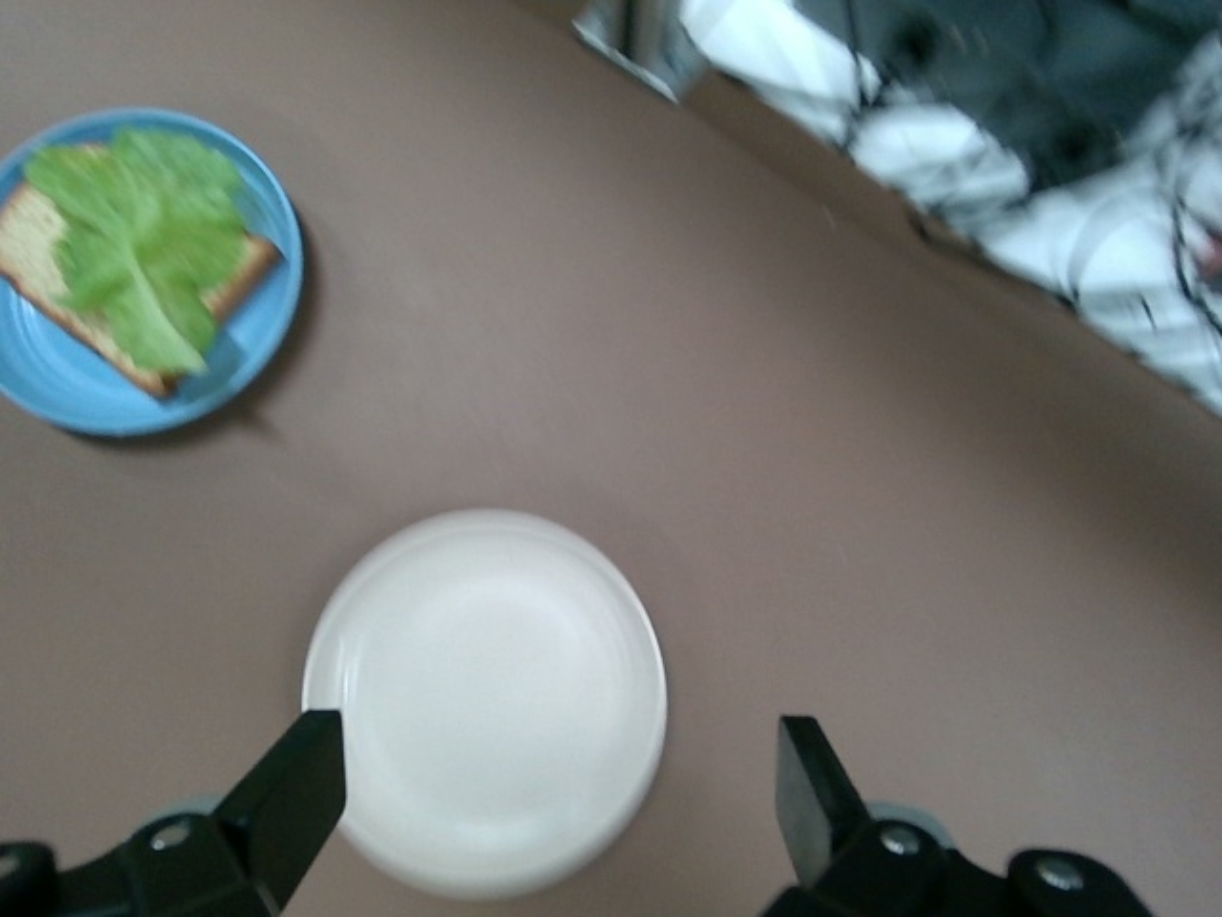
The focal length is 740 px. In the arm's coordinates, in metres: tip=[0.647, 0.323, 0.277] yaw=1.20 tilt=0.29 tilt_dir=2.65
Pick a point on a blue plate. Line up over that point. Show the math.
Blue plate: pixel (56, 390)
Spot straight below the gripper: (577, 642)
Error right in the picture ≈ -0.306 m
Error up in the picture ≈ 0.149 m
Picture right, in the arm's axes = (cos(yaw), sin(yaw)) = (cos(1.20), sin(1.20)) = (0.362, 0.932)
Picture up, in the arm's axes = (-sin(yaw), cos(yaw)) = (-0.932, 0.362)
Move = error right × picture right + error up × picture up = -0.306 × (0.362, 0.932) + 0.149 × (-0.932, 0.362) = (-0.250, -0.231) m
Goal = tip + move = (0.647, 0.323) + (-0.250, -0.231) = (0.397, 0.092) m
Distance to move = √((-0.250)² + (-0.231)²) = 0.340 m
Lined up before moving (within 0.02 m)? 0.340 ≥ 0.02, so no
